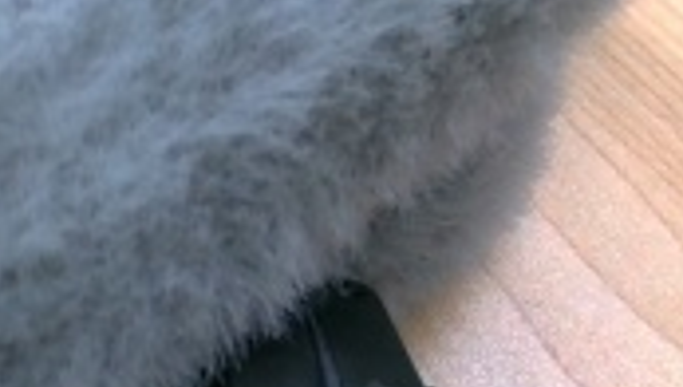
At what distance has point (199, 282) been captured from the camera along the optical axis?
84 mm

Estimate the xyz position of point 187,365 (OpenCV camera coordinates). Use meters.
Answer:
(-0.016, 0.017, 0.084)

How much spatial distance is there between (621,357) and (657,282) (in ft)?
0.045

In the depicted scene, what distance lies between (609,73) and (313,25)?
7.3cm

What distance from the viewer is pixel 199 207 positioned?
8.4 centimetres

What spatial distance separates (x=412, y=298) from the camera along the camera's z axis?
0.353ft

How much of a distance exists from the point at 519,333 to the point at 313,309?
3.8 cm

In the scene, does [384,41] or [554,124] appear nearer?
[384,41]

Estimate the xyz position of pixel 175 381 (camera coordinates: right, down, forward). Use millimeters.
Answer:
(-17, 19, 84)

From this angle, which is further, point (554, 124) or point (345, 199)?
point (554, 124)

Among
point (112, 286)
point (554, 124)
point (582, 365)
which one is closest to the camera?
point (112, 286)

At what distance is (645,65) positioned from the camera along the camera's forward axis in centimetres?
15.0

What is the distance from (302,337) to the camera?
0.293ft

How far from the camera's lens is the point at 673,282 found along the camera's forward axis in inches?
5.05

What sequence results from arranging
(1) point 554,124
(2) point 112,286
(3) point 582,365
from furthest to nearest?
1. (1) point 554,124
2. (3) point 582,365
3. (2) point 112,286

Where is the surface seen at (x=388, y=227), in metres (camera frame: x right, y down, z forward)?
(0.005, 0.004, 0.108)

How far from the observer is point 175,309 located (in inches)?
3.29

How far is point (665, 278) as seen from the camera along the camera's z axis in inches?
5.05

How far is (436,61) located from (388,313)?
0.091 ft

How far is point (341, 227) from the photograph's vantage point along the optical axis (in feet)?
0.310

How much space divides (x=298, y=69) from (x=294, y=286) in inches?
0.88

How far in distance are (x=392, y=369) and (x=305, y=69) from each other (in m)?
0.031
